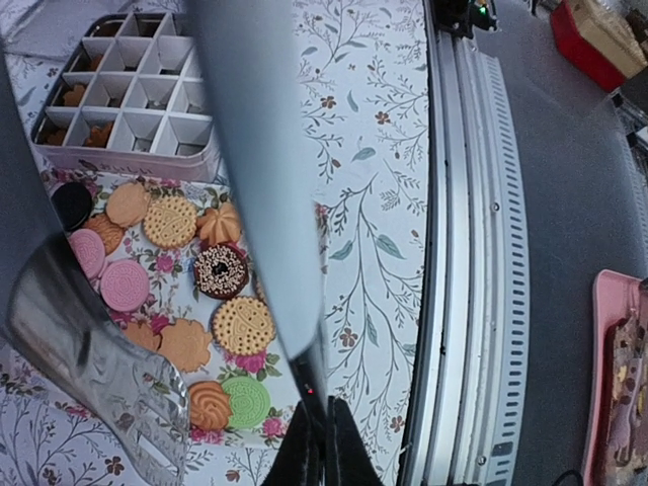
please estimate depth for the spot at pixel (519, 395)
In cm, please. It's about 30.1 centimetres away.
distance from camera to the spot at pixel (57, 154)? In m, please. Close to 0.237 metres.
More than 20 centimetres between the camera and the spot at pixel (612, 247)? yes
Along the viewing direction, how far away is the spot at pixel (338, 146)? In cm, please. It's roughly 34.3 centimetres from the lens.
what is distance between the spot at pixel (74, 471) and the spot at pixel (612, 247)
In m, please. Somewhere around 0.714 metres.
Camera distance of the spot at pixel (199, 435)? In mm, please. Somewhere near 228 millimetres.
